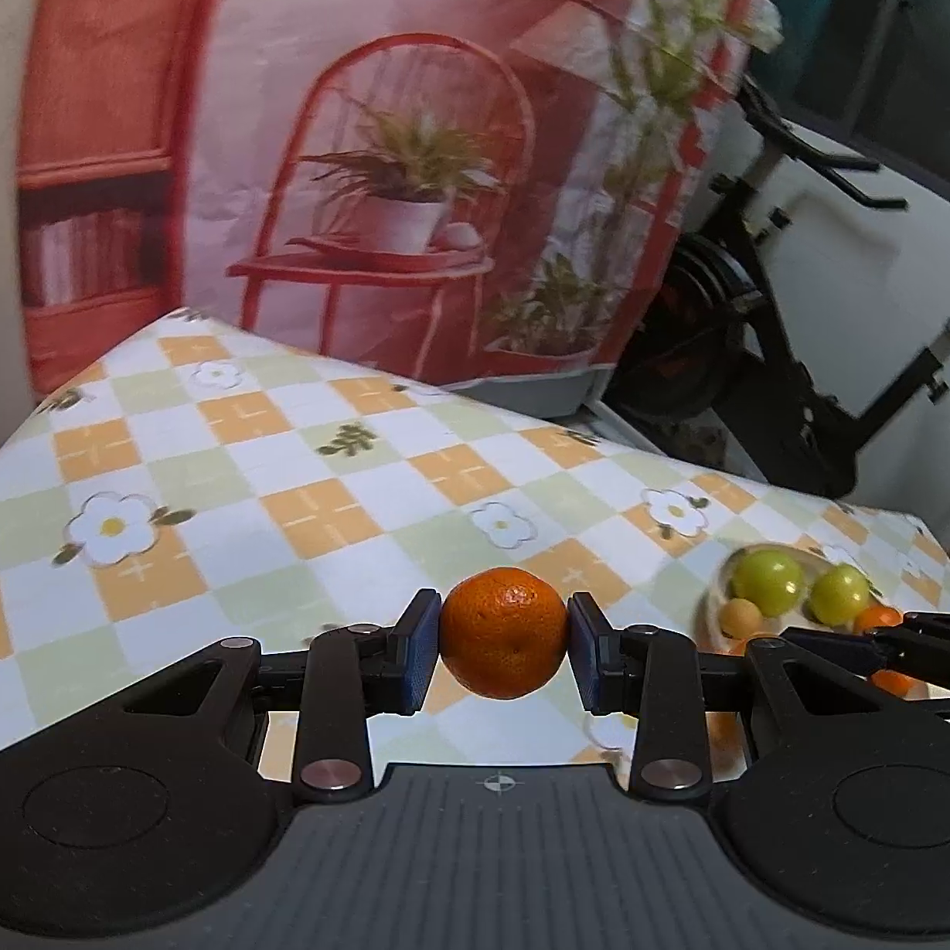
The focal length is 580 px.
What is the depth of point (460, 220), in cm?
84.6
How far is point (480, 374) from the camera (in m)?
1.113
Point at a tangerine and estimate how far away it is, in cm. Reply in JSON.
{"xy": [502, 620], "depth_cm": 13.6}
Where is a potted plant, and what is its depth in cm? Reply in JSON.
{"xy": [416, 163], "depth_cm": 73.0}
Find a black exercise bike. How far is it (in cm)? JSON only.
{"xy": [686, 362], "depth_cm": 136.0}
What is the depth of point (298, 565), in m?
0.296
